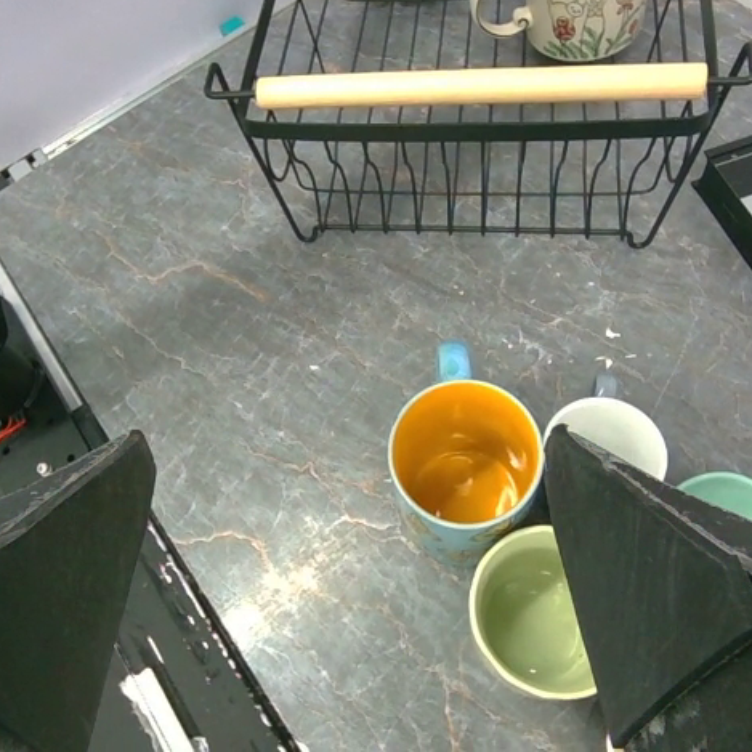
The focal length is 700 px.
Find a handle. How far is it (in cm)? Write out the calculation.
Position in the image: (656, 79)
Endpoints: (255, 92), (705, 80)
Size in the image = √((705 − 255)² + (92 − 80)²) = 450 px
True size ≈ 24.6 cm
Depth = focal length × true size ÷ size in the image = 700 × 24.6 ÷ 450 = 38.3 cm
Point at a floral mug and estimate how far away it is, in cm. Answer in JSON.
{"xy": [581, 18], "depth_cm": 57.4}
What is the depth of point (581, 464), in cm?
12.7
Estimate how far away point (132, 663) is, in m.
0.462
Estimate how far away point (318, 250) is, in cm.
59.5
